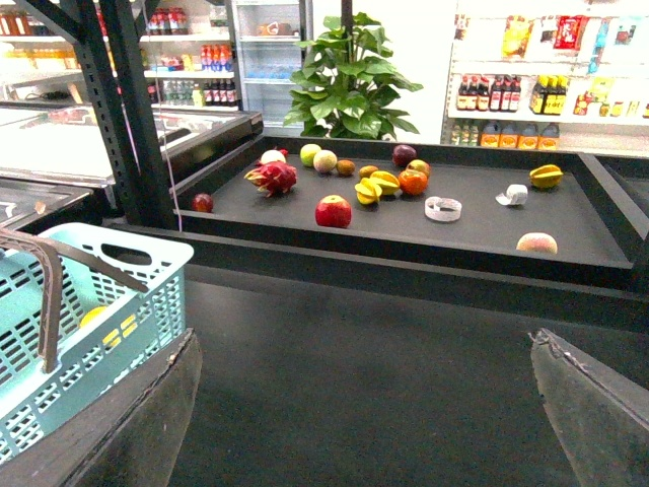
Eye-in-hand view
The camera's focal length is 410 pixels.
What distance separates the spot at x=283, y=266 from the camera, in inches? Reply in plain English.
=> In this image, the depth of the spot at x=283, y=266 is roughly 33.5 in.
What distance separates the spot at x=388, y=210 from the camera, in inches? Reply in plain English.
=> In this image, the depth of the spot at x=388, y=210 is roughly 44.8 in.
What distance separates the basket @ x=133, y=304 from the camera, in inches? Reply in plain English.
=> In this image, the depth of the basket @ x=133, y=304 is roughly 19.2 in.
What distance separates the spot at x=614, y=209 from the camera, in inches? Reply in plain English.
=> In this image, the depth of the spot at x=614, y=209 is roughly 39.6 in.
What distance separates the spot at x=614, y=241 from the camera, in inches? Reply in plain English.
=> In this image, the depth of the spot at x=614, y=241 is roughly 38.0 in.
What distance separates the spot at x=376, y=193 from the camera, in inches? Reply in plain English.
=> In this image, the depth of the spot at x=376, y=193 is roughly 45.7 in.
